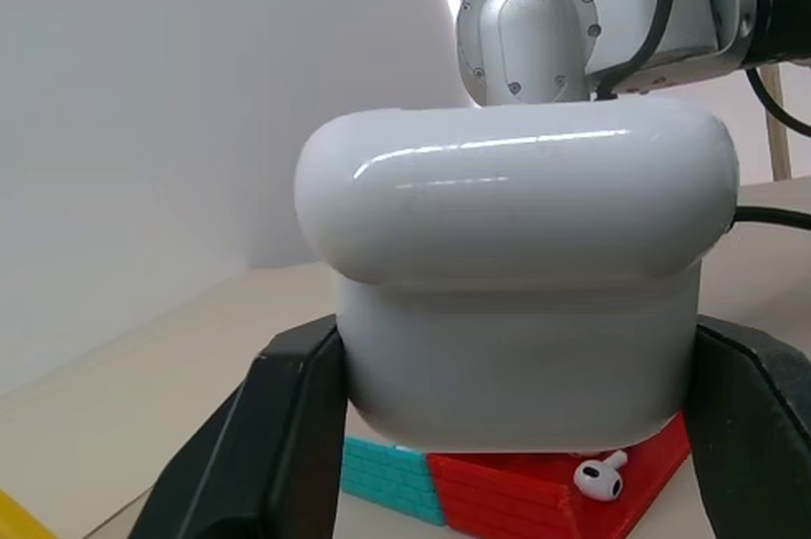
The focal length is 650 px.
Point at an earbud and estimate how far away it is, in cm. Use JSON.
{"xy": [598, 478], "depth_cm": 24.7}
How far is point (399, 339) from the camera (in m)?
0.087
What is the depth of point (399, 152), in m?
0.074
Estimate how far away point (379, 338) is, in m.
0.087
